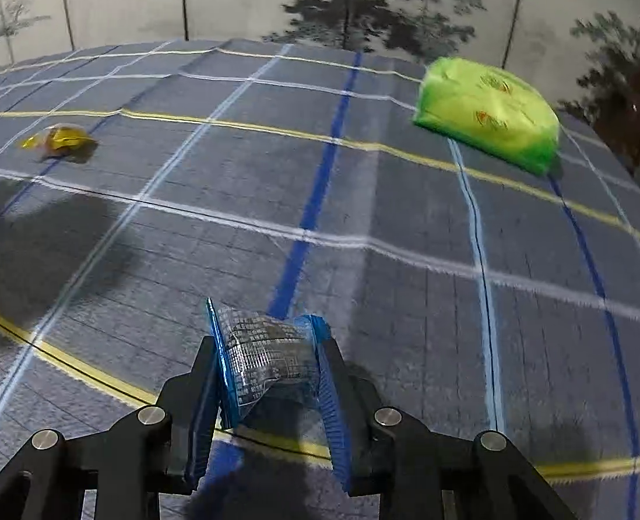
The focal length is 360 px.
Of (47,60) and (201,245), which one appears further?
(47,60)

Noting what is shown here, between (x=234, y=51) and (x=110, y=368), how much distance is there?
45.5 cm

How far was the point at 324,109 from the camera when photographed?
306 mm

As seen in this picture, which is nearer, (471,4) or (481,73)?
(481,73)

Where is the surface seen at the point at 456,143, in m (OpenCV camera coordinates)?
(0.124, -0.102, 0.292)

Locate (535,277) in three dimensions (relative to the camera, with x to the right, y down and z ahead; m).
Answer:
(0.132, 0.011, 0.191)

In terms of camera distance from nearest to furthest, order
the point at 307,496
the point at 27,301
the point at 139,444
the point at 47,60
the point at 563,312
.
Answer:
1. the point at 139,444
2. the point at 307,496
3. the point at 27,301
4. the point at 563,312
5. the point at 47,60

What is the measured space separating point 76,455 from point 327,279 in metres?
0.132

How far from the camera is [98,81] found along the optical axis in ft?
1.134

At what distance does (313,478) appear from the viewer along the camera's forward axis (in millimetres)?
110

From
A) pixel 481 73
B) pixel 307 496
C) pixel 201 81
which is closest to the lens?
pixel 307 496

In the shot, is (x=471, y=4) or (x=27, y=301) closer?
(x=27, y=301)

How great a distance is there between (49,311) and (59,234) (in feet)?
0.189

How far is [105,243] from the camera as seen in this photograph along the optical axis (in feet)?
0.560

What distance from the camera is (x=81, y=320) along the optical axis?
0.137 m

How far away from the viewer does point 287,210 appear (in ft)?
0.667

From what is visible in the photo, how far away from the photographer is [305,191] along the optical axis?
21.7 centimetres

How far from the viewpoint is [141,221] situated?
0.185 meters

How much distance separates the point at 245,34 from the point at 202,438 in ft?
3.592

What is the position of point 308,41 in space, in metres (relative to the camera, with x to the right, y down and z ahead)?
(-0.014, -0.617, 0.886)

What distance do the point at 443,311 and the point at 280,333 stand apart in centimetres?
9.1

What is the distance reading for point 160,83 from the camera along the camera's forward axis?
333 millimetres

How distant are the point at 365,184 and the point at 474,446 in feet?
0.602
